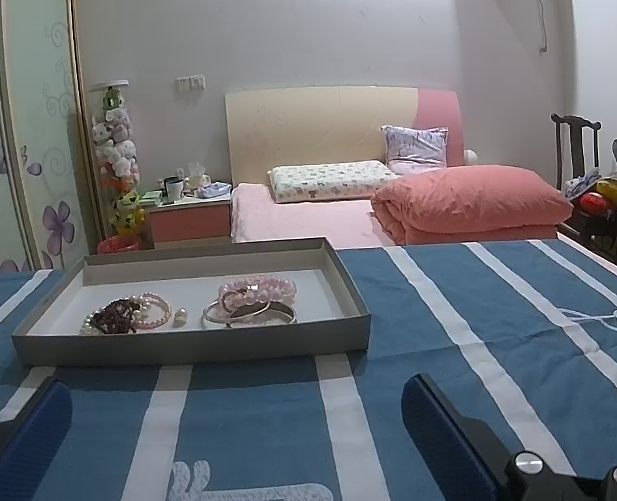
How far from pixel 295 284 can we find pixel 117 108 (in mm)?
1989

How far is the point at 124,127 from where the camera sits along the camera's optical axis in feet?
6.50

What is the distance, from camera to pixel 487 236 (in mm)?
1296

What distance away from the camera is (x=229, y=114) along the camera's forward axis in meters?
2.18

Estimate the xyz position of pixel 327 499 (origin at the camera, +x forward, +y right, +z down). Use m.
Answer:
(0.197, 0.016, 0.140)

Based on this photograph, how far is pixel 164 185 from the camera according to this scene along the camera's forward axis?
7.469ft

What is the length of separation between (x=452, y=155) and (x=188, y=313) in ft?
7.79

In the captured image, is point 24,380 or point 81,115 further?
point 81,115

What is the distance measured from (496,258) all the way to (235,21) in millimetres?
2146

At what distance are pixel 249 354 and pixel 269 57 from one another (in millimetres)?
2215

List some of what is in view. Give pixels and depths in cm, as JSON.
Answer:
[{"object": "tray", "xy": [188, 350], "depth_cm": 31.0}, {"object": "bed", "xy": [305, 223], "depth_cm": 167.2}]

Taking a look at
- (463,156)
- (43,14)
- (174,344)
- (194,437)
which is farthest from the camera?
(463,156)

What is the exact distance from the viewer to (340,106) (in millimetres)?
2262

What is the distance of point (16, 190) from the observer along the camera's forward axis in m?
1.36

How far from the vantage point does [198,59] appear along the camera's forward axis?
2.10 meters

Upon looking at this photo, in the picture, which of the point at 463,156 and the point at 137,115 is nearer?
the point at 137,115

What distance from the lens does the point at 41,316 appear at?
0.34 m

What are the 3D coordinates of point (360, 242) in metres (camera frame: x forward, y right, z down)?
(1.464, 0.190, -0.028)
